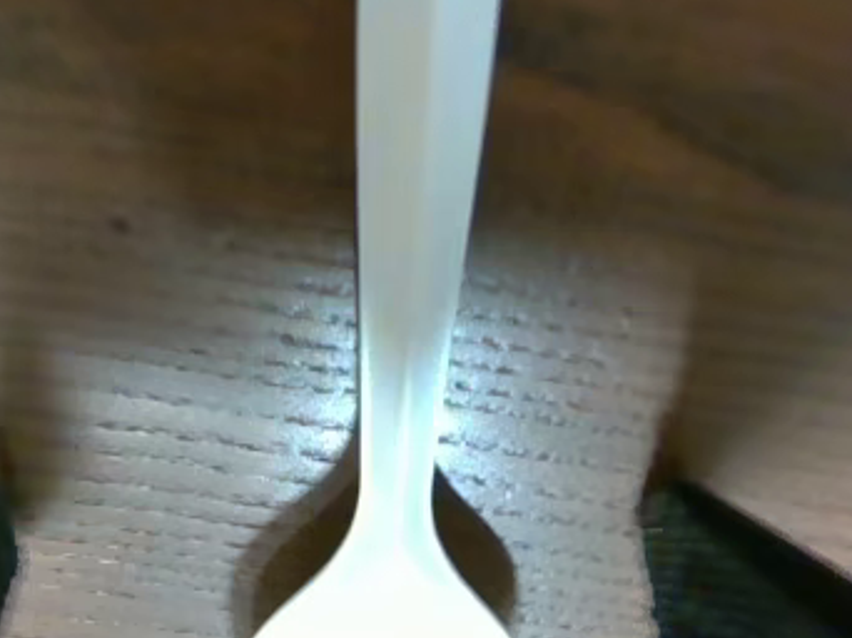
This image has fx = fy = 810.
The off-center distance of the spoon from the gripper centerline is 9 mm right.
